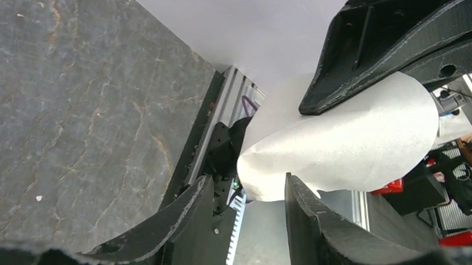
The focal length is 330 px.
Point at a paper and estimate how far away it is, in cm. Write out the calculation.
Location: (351, 148)
Edge pixels: (244, 142), (437, 122)
Size in the image = sqrt((437 - 244)^2 + (142 - 122)^2) = 194 px
Real size: about 10.0 cm
Depth = focal length * real size / size in the image = 330 * 10.0 / 194 = 17.0 cm
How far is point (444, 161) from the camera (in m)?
3.45
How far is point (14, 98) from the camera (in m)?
0.44
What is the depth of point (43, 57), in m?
0.49
